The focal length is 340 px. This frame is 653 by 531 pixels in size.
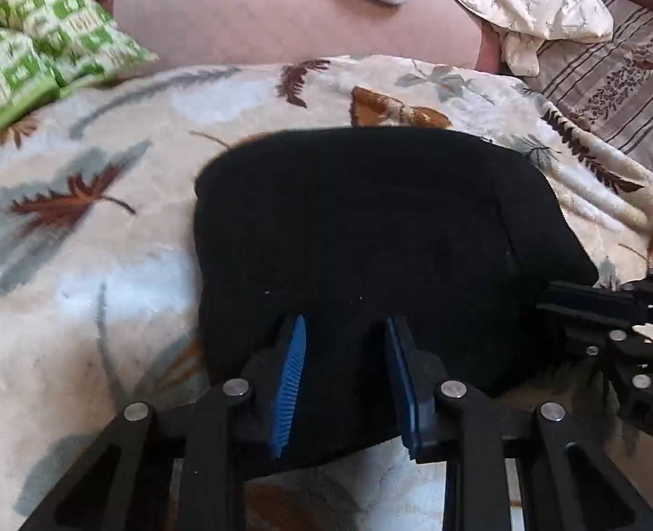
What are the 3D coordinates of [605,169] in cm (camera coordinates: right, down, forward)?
(33.0, -10.7, 28.6)

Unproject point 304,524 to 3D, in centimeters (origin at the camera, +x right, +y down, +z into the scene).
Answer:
(-1.0, 9.7, 9.9)

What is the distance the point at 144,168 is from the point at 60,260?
0.093 m

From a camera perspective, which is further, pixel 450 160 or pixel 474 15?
pixel 474 15

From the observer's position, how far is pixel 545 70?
452 millimetres

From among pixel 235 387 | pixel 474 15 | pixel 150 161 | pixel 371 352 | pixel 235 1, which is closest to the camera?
pixel 235 387

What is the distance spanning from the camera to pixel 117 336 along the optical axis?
12.6 cm

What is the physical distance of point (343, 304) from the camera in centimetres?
12.9

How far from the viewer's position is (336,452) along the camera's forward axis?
0.114 meters

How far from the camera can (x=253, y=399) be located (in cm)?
7.7

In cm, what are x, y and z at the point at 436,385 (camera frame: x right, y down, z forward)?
(2.8, 3.2, 8.0)

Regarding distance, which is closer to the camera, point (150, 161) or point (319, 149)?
point (319, 149)

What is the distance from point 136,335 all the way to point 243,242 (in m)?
0.065

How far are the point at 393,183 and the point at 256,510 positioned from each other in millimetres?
154

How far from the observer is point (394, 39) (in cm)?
44.7

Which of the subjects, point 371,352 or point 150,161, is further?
point 150,161

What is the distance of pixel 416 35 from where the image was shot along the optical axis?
45.0 cm

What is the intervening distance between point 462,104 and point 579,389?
33.8 centimetres

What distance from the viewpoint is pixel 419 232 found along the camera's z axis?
0.148m

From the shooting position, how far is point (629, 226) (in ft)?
0.789

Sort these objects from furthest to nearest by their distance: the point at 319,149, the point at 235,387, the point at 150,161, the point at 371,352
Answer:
the point at 150,161 > the point at 319,149 > the point at 371,352 > the point at 235,387

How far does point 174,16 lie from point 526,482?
555 millimetres

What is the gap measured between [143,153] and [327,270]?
7.43 inches
